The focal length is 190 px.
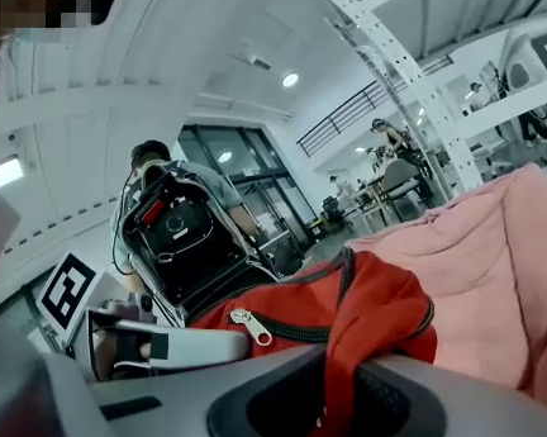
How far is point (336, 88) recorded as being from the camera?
5.04 m

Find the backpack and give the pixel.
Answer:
(358, 302)

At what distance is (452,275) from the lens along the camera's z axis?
31.5cm

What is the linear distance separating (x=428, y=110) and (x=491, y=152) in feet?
7.80

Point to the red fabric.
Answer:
(341,370)

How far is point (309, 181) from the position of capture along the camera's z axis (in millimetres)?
6035

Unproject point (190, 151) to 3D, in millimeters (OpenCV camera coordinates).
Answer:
(-1963, -1569, 4554)

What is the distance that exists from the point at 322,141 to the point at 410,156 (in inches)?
156.75

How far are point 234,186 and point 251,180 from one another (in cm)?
52.6

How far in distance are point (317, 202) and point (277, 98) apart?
345.3 centimetres

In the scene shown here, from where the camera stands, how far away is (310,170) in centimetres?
621.7

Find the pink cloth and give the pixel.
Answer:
(517,275)

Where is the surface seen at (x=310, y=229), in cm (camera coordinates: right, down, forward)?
(101.4, 30.2, 522.2)

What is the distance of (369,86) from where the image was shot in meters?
4.48

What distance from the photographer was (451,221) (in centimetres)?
32.2

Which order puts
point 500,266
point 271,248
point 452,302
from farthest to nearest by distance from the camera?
point 271,248
point 452,302
point 500,266

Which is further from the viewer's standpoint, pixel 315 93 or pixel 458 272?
pixel 315 93

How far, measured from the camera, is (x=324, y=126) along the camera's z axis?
18.700ft

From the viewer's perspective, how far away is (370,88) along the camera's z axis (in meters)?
4.48

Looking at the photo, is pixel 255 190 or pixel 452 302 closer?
pixel 452 302
